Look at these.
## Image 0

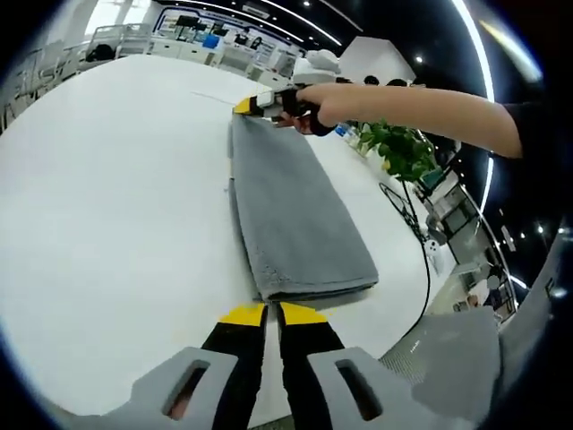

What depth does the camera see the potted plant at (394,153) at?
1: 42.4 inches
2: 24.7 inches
2

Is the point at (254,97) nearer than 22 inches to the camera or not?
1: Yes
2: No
1

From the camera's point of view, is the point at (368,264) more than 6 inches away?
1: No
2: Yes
2

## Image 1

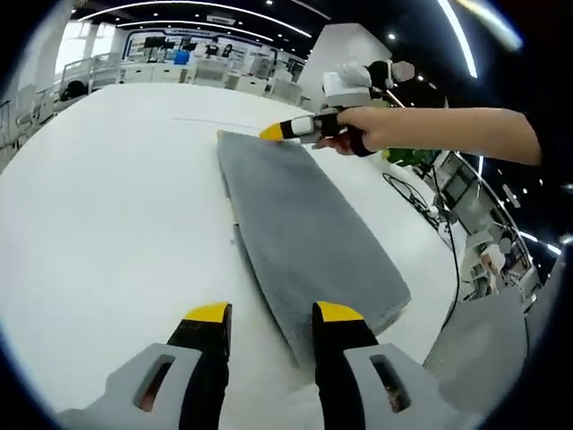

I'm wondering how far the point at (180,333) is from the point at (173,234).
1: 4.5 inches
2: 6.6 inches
1

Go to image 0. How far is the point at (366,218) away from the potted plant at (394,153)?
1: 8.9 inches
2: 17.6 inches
2

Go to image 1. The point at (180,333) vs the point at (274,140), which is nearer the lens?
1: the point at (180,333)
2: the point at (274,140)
1

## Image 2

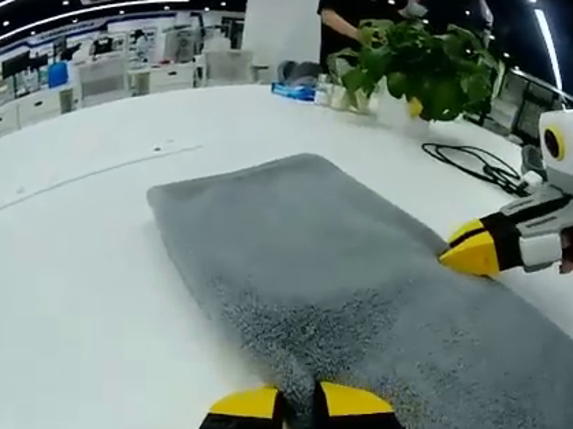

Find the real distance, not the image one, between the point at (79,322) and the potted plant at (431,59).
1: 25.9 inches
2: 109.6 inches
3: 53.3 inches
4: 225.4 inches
1

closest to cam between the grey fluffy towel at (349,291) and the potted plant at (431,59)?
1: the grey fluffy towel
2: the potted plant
1

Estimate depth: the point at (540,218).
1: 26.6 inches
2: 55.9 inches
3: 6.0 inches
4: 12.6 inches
3

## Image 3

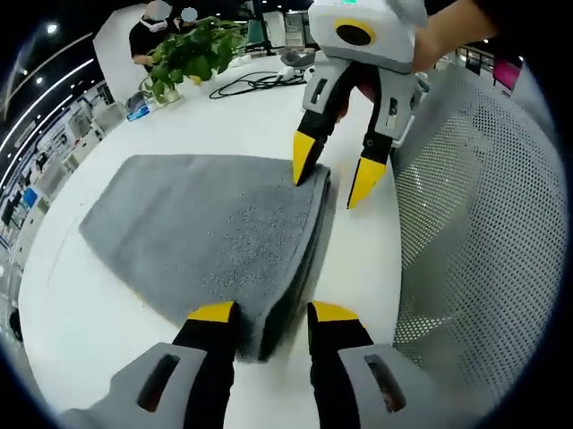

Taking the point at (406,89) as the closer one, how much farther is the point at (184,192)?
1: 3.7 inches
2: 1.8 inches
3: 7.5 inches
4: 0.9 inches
1

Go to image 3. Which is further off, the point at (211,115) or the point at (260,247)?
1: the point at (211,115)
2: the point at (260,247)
1

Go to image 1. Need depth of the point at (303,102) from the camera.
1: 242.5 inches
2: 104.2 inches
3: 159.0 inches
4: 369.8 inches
2

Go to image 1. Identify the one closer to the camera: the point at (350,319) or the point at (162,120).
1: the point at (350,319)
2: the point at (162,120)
1

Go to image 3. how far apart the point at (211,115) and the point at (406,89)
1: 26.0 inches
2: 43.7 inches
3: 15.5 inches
3

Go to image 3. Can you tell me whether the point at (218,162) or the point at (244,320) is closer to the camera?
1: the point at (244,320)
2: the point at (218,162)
1

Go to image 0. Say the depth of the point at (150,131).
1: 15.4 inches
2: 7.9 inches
2

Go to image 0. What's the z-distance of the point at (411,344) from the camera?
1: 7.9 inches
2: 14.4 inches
1

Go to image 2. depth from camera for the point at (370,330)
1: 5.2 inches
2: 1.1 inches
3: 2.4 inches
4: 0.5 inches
1

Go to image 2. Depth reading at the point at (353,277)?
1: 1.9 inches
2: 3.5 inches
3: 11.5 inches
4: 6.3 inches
4

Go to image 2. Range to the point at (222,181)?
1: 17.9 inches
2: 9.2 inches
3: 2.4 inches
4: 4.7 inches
2

